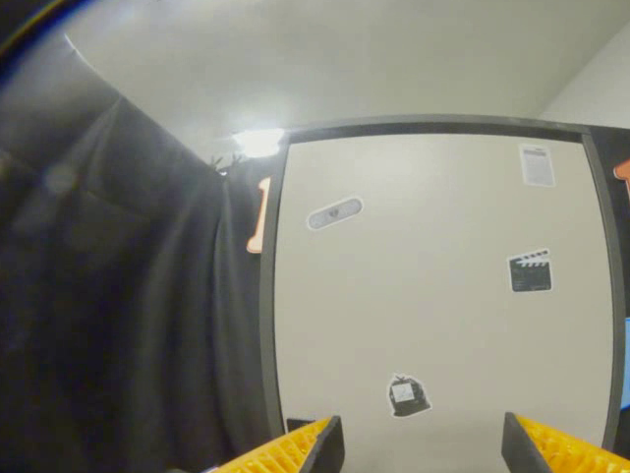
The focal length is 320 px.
How far is the surface at (276, 269) located from the surface at (486, 345)?
[A] 317 mm [B] 215 mm
=> B
How far is the surface at (359, 280) located from the surface at (228, 343)?
[A] 744 mm [B] 1870 mm [C] 2964 mm [D] 1180 mm
=> A
How far is the surface at (616, 101) located from the surface at (552, 65)?
[A] 849 mm [B] 311 mm [C] 514 mm
=> C
What's the camera's distance to the surface at (616, 101)?
[A] 871 mm [B] 1312 mm [C] 2979 mm [D] 1977 mm
=> A
